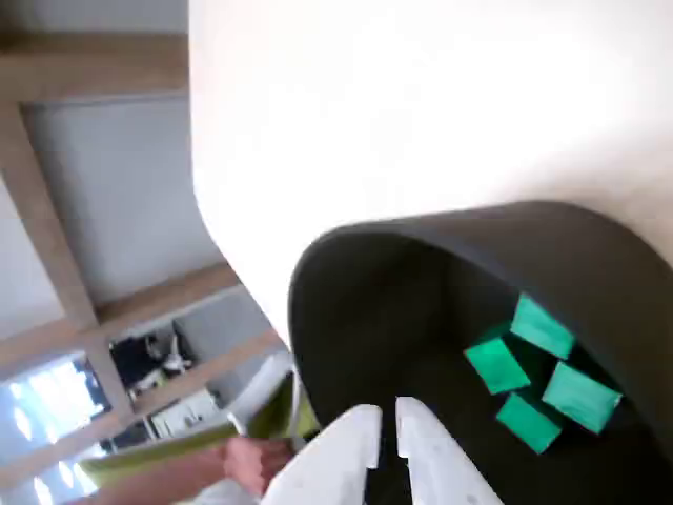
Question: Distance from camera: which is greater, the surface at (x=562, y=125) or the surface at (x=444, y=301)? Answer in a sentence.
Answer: The surface at (x=444, y=301), it's more distant.

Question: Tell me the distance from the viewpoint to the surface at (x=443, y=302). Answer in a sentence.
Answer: The depth is 19.0 cm.

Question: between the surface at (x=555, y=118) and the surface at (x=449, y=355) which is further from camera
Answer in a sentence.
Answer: The surface at (x=449, y=355) is further away.

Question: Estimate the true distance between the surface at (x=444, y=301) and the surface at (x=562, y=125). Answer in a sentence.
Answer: My estimate is 9.3 cm.

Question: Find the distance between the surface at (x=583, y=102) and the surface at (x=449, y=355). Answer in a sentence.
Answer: It's about 12.4 cm.

